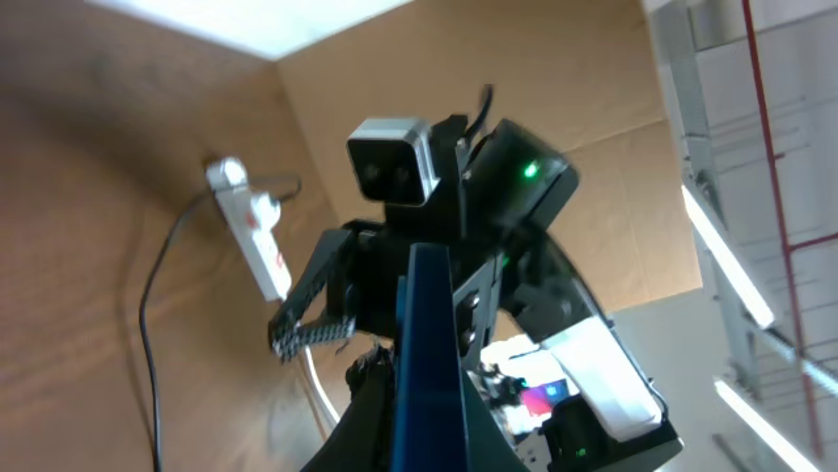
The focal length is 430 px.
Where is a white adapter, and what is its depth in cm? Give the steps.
Location: (252, 210)
Edges: (236, 237), (279, 216)
Apparent size = √((279 − 236)² + (237 − 216)²) = 48 px
Physical size ≈ 6.6 cm
Distance from the camera = focal length × physical size / apparent size = 430 × 6.6 / 48 = 59.1 cm
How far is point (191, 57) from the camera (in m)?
0.640
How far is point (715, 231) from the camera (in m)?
2.765
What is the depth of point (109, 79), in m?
0.466
